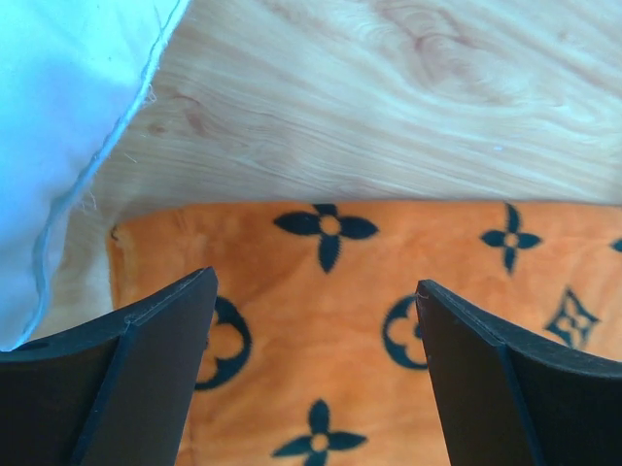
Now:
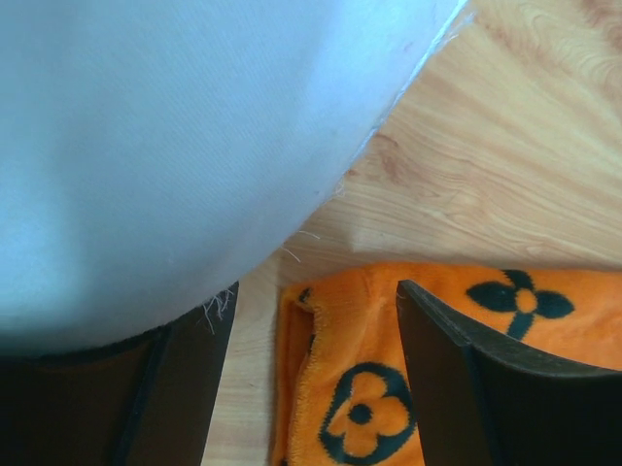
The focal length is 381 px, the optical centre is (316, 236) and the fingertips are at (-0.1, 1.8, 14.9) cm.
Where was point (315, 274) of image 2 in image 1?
[132, 219]
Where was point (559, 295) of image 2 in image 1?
[362, 219]
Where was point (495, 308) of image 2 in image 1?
[301, 232]
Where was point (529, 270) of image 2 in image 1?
[338, 203]
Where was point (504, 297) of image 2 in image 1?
[309, 223]
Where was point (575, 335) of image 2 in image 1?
[390, 255]
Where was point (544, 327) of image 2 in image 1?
[355, 248]
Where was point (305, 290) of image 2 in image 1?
[116, 232]
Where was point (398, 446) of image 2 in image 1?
[238, 367]
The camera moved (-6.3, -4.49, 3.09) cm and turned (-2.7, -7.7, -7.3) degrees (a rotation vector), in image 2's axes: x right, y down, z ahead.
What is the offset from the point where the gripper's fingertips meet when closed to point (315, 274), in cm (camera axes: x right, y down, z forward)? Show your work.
Same point in image 1: (132, 219)
Lens distortion: small
Without the rotation = (132, 219) rotated by (2.7, 7.7, 7.3) degrees = (195, 183)
Disparity in x = 195 - 315 = -120 px
Pixels from centre = 195 - 316 = -121 px
Depth = (focal length * move right - pixels from centre * move ahead) / disparity = (381 * (-6.3) - (-121) * 3.09) / (-120) = (-2400.3 - (-373.89)) / (-120) = -2026.41 / (-120) = 16.9 cm
Right of the camera = (x - centre x) * depth / focal length = (315 - 316) * 16.9 / 381 = 0.0 cm
Down from the camera = (y - centre y) * depth / focal length = (274 - 236) * 16.9 / 381 = 1.7 cm
From the fingertips = (right, down, depth) - fingertips = (0.0, 1.7, 16.9) - (-0.1, 1.8, 14.9) = (0.1, -0.1, 2.0) cm
Between the fingers? maybe
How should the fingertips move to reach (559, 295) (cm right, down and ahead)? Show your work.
Same point in image 1: (362, 219)
Lens distortion: small
Without the rotation = (362, 219) rotated by (2.7, 7.7, 7.3) degrees = (418, 210)
Disparity in x = 418 - 559 = -141 px
Pixels from centre = 418 - 316 = 102 px
Depth = (focal length * move right - pixels from centre * move ahead) / disparity = (381 * (-6.3) - 102 * 3.09) / (-141) = (-2400.3 - 315.18) / (-141) = -2715.48 / (-141) = 19.3 cm
Right of the camera: about 12.5 cm
Down from the camera: about 3.0 cm
From the fingertips = (right, down, depth) - fingertips = (12.5, 3.0, 19.3) - (-0.1, 1.8, 14.9) = (12.6, 1.2, 4.4) cm
Between the fingers? no
